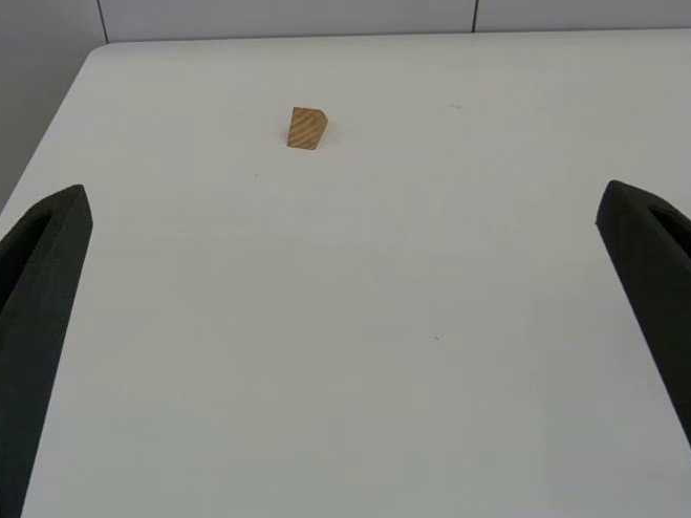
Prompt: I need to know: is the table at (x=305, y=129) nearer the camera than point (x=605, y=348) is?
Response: No

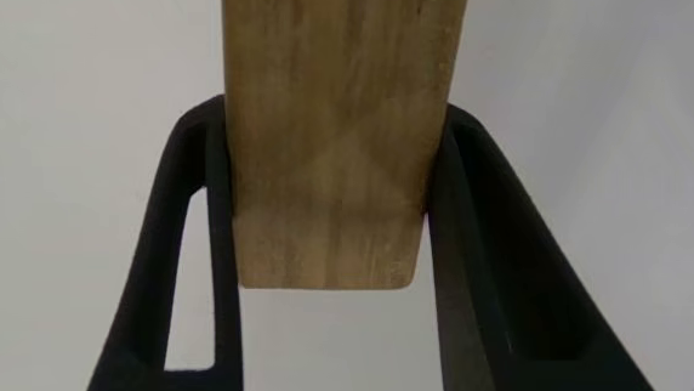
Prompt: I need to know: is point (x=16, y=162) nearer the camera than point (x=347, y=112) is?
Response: No

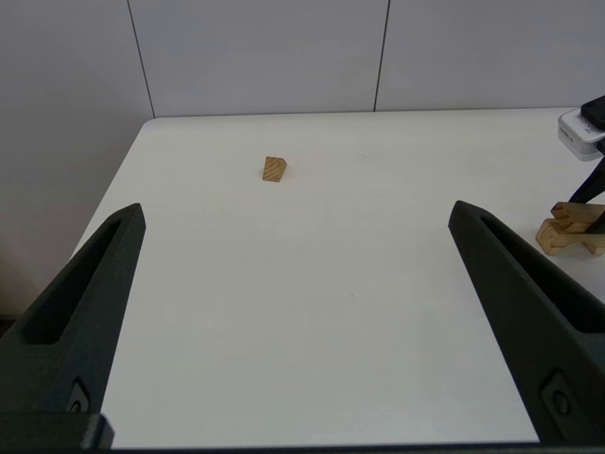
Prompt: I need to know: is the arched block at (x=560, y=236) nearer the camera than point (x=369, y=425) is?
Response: No

